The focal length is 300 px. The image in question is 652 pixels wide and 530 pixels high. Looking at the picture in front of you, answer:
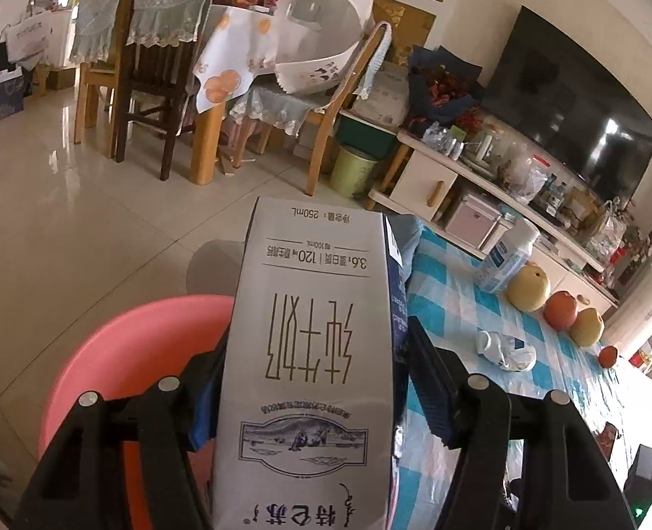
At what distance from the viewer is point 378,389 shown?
85 millimetres

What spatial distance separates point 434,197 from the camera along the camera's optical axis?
1.36 metres

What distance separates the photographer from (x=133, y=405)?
6.8 centimetres

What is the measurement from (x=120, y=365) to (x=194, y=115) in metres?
1.23

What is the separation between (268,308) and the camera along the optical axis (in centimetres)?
9.5

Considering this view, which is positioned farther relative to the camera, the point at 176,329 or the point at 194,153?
the point at 194,153

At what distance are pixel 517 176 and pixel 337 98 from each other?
3.039 ft

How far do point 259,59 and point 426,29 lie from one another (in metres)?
0.97

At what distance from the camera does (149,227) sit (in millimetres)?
919

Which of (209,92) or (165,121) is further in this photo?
(165,121)

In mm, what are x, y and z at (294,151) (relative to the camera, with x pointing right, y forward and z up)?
(-193, 1745, 700)

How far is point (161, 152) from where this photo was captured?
1302mm

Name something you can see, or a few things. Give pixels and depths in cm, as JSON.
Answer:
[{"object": "pink bin", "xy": [134, 359], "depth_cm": 17.2}, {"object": "grey milk carton", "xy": [309, 349], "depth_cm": 9.0}, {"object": "dining table", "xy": [212, 77], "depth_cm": 87.0}]

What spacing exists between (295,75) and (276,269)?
1.16 meters

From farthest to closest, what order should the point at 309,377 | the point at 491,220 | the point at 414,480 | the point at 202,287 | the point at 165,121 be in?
the point at 491,220
the point at 165,121
the point at 202,287
the point at 414,480
the point at 309,377

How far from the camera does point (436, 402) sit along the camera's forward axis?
3.10 inches

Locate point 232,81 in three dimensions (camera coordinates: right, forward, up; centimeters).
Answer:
(-35.4, 92.8, 68.5)

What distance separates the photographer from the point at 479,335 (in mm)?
337
